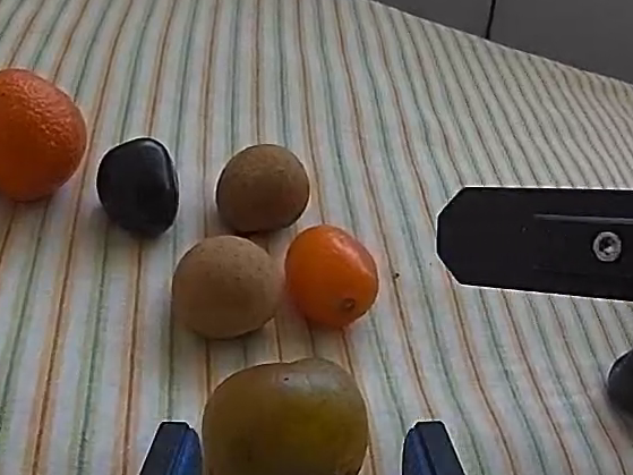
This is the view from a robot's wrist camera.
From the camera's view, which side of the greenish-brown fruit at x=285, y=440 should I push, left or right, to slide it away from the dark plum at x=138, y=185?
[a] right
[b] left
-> b
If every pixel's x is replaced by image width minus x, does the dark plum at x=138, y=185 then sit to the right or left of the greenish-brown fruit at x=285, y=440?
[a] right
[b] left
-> a
